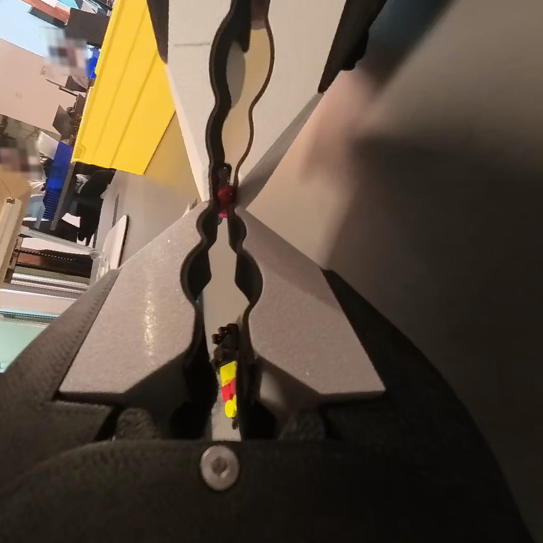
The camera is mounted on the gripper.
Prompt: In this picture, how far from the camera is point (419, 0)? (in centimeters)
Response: Approx. 14.3 centimeters

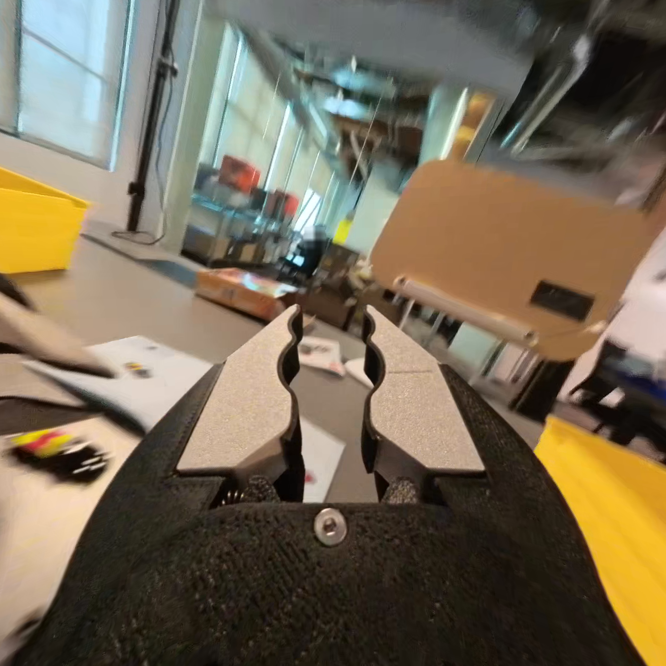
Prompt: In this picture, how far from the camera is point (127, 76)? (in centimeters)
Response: Approx. 257.7 centimeters

